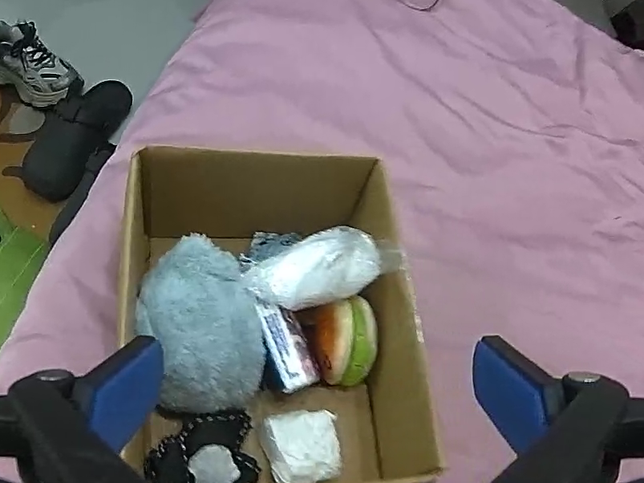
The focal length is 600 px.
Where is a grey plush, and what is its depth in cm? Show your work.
Pixel: (195, 303)
Edge pixels: (174, 246), (224, 409)
Span in the image = √((224 − 174)² + (409 − 246)²) = 170 px
Physical span ≈ 9.6 cm
Distance from the camera = focal length × physical span ÷ span in the image = 600 × 9.6 ÷ 170 = 33.9 cm
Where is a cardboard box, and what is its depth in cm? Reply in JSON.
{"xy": [221, 194], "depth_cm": 39.0}
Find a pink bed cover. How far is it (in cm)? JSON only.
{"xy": [596, 209], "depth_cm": 51.7}
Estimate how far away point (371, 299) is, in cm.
37.8
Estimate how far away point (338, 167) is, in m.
0.381
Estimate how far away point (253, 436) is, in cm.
34.9
